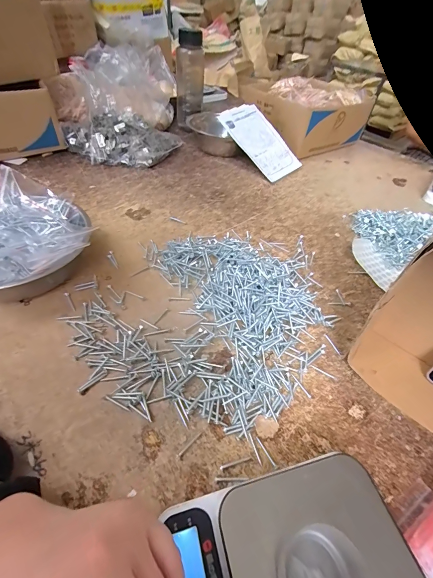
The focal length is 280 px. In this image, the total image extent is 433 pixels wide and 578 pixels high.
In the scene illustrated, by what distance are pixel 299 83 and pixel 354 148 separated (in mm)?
267

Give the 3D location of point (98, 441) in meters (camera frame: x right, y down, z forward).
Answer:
(-0.118, 0.152, 0.280)

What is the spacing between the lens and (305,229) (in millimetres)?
577

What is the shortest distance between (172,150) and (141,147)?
12.5 cm

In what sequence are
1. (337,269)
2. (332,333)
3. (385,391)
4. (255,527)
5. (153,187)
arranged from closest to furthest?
(255,527), (385,391), (332,333), (337,269), (153,187)

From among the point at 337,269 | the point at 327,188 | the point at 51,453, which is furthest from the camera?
the point at 327,188

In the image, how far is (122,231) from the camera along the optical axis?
0.515m

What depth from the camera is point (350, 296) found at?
1.494 ft

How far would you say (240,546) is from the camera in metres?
0.210

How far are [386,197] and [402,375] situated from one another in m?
0.548

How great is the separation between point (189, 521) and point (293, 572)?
83mm

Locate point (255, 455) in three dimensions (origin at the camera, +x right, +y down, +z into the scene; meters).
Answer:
(0.040, 0.168, 0.285)

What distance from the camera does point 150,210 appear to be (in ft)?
1.889

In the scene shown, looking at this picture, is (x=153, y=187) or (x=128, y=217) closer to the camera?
(x=128, y=217)

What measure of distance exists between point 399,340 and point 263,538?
0.980 feet

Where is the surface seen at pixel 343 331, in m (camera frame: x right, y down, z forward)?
(0.183, 0.061, 0.404)

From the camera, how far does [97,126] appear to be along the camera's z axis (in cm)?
68.6

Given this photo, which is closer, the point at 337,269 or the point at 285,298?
the point at 285,298

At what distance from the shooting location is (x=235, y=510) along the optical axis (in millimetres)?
224

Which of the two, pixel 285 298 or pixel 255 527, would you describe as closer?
pixel 255 527

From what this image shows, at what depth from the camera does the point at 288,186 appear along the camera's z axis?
0.707 meters

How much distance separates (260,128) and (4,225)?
25.71 inches

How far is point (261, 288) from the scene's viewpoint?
41.2 cm
